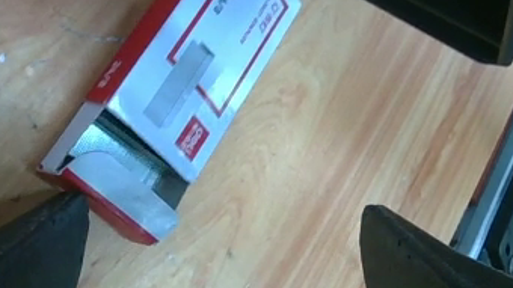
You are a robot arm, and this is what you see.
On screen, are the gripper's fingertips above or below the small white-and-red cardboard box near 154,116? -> below
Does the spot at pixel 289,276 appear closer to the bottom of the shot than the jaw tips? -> yes
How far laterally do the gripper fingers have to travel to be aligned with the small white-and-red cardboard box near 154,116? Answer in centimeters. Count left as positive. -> 1.6
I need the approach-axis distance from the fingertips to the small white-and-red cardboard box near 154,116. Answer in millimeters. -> 19
